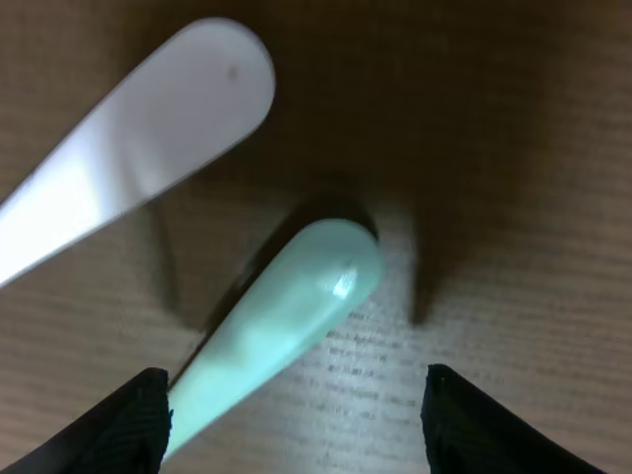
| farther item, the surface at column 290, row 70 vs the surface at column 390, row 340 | the surface at column 390, row 340 |
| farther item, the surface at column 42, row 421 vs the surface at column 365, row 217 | the surface at column 42, row 421 |
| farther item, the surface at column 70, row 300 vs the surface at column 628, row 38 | the surface at column 70, row 300 |
